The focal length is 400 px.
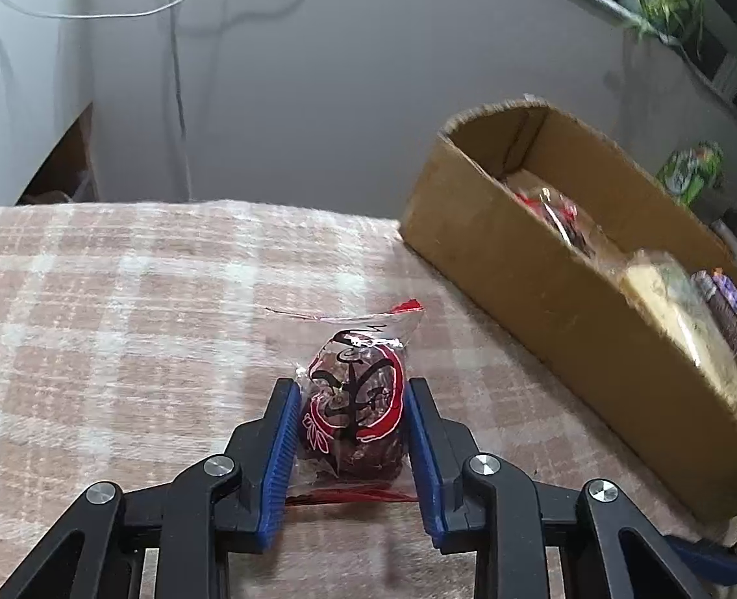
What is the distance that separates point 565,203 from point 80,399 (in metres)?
0.273

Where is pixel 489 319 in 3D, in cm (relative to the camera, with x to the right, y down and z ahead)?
(5.7, 0.9, 18.1)

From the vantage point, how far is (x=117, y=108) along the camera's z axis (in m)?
0.451

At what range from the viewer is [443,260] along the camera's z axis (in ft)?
0.593

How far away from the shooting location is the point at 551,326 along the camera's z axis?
0.154 m

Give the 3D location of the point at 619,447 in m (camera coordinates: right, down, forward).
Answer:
(0.121, 0.071, 0.155)

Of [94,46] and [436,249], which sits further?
[94,46]

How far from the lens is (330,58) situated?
464 mm

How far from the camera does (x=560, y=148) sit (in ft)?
0.834

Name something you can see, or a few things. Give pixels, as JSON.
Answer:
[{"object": "clear crinkled wrapper", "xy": [356, 414]}]

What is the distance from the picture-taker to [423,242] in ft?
0.604

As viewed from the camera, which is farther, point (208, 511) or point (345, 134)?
point (345, 134)

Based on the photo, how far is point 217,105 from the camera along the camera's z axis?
0.488m

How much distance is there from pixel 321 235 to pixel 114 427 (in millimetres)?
122

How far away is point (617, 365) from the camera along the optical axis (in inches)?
5.39

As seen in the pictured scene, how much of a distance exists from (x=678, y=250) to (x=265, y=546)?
1.001 feet

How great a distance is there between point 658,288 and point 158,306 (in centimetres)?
23.8

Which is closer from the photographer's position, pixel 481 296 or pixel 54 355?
pixel 54 355
